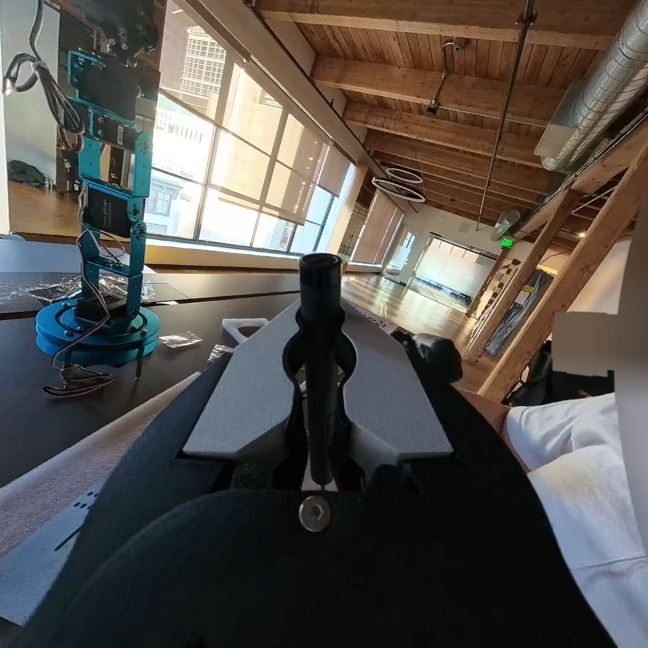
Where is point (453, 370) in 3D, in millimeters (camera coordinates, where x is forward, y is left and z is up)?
(264, -126, -45)

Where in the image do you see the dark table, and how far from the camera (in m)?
(31, 413), 0.282 m

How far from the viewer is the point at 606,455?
0.852 ft

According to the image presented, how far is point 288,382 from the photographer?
0.272 ft

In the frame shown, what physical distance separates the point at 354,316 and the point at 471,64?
448.0 cm

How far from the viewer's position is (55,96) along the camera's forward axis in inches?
8.57

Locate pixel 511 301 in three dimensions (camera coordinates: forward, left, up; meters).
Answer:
(4.350, -3.000, 0.354)

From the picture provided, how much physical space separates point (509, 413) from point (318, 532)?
49.5cm

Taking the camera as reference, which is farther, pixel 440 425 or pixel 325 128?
pixel 325 128

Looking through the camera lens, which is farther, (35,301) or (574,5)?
(574,5)

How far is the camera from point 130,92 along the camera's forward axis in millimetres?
262

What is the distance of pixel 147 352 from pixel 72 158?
2.909 m

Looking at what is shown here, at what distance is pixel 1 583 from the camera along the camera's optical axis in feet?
0.570

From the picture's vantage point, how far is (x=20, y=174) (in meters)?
2.030

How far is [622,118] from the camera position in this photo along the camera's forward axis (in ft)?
8.657

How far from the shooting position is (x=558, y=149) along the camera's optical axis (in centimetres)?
270.7

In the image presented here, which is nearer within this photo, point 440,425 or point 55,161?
point 440,425

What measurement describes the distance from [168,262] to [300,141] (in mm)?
3254
